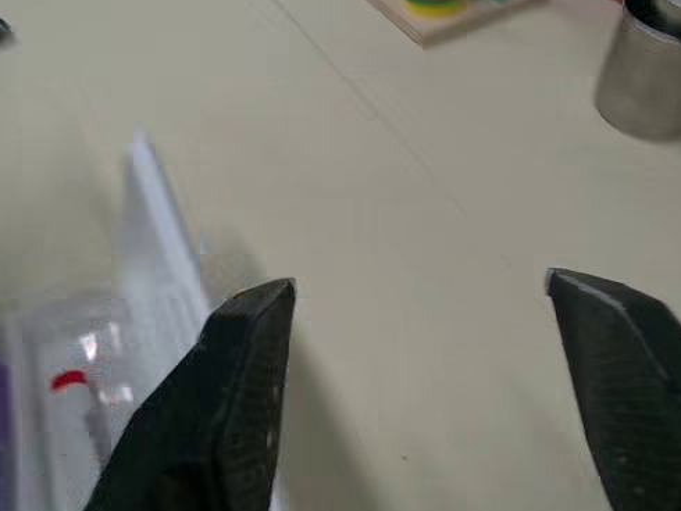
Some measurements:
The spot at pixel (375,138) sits 34.6 cm from the camera.
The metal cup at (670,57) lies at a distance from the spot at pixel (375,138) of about 17.7 cm.
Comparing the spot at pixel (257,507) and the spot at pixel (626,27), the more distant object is the spot at pixel (626,27).
